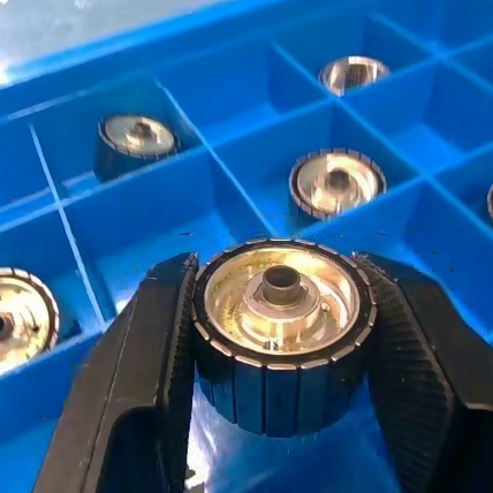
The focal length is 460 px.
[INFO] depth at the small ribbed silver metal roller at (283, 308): 8.0 cm
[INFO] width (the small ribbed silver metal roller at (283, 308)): 2.8 cm
